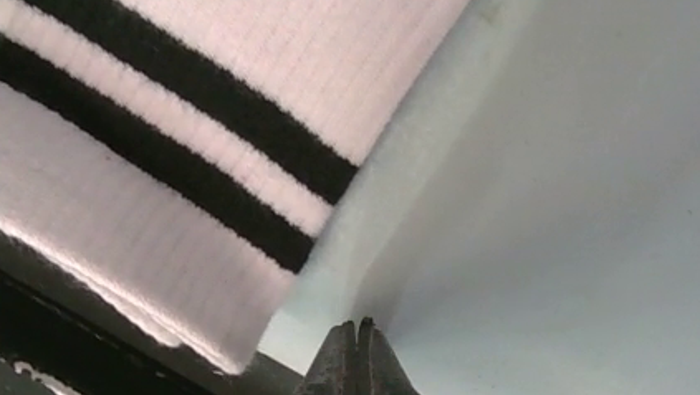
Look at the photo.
the spot at <624, 346> camera depth: 13.7cm.
depth at the spot at <436, 377>: 15.1cm.
the spot at <207, 311> camera distance: 13.5cm.
the spot at <383, 313> → the spot at <207, 311> length: 3.7cm.
the spot at <81, 141> depth estimate: 13.9cm.
